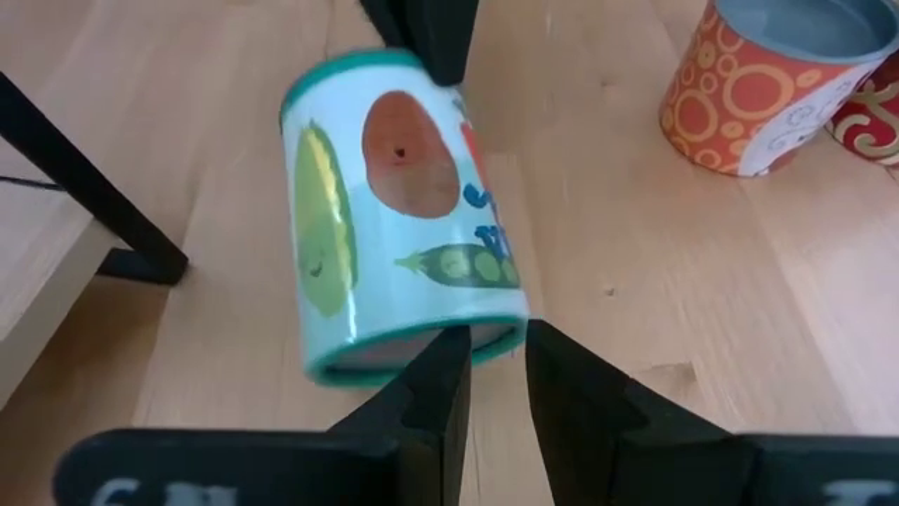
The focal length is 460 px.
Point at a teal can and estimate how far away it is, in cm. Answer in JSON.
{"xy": [408, 273], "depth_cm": 10.3}
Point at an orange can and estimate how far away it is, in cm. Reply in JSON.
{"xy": [781, 55], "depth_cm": 15.1}
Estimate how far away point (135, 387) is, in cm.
15.2
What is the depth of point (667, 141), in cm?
20.7
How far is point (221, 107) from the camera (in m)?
0.220
